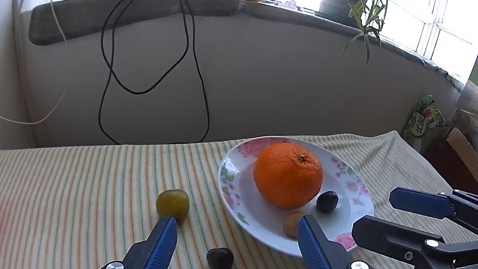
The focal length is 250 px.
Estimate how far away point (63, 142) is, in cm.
45.5
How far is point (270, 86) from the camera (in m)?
0.537
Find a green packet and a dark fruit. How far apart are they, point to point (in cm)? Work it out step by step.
Green packet: pixel (423, 123), depth ~ 69.3 cm
Dark fruit: pixel (220, 260), depth ~ 18.6 cm
Gap in the image plane ~ 71.7 cm
Depth gap = 69.3 - 18.6 = 50.7 cm
Straight-line distance = sqrt(gap in the image plane**2 + depth gap**2) = sqrt(71.7**2 + 50.7**2) = 87.8 cm
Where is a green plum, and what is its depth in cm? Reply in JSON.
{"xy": [173, 204], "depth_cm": 21.5}
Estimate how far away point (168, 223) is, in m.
0.107
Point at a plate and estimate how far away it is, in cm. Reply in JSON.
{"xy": [262, 210], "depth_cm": 24.9}
